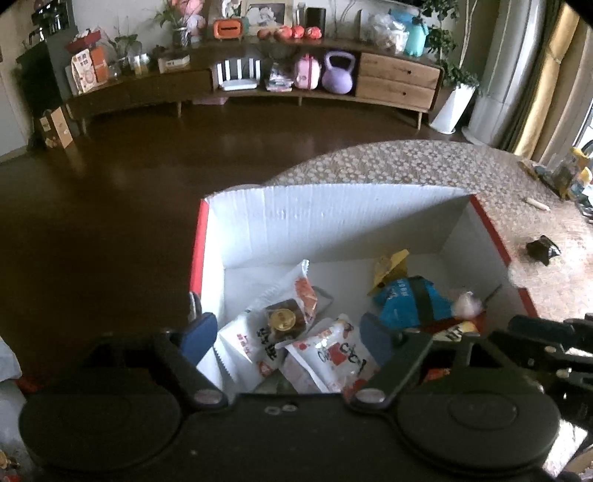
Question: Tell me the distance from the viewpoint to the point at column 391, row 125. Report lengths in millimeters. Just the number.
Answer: 1549

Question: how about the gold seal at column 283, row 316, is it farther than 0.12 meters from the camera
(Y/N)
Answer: Y

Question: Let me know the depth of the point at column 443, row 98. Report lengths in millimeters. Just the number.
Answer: 1360

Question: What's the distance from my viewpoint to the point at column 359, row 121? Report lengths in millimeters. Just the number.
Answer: 1551

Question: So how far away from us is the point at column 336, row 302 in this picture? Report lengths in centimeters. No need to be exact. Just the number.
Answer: 29

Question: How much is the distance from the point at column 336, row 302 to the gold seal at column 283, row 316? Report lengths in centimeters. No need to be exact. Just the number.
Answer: 9

